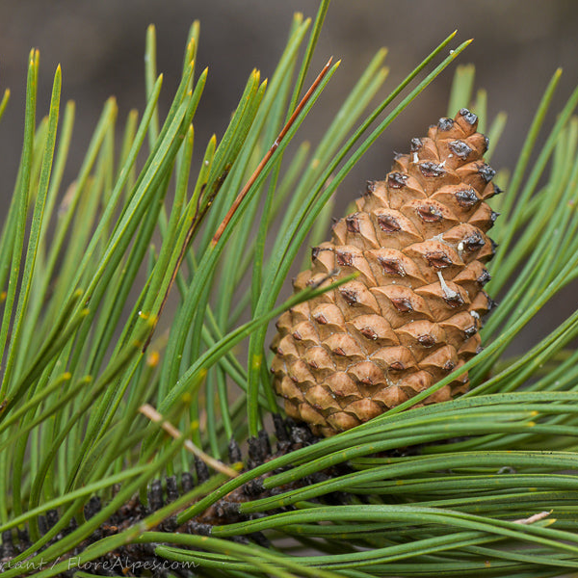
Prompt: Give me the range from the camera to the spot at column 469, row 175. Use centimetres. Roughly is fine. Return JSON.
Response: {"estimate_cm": 14}

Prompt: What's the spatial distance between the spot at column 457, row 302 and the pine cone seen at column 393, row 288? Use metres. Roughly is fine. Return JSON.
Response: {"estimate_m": 0.01}

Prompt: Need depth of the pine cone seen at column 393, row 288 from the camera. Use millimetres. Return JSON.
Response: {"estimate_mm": 138}

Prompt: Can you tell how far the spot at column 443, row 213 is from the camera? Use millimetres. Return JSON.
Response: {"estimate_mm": 139}

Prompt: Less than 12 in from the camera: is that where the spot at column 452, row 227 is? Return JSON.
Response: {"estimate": true}

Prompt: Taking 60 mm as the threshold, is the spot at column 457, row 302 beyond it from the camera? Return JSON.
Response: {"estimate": true}

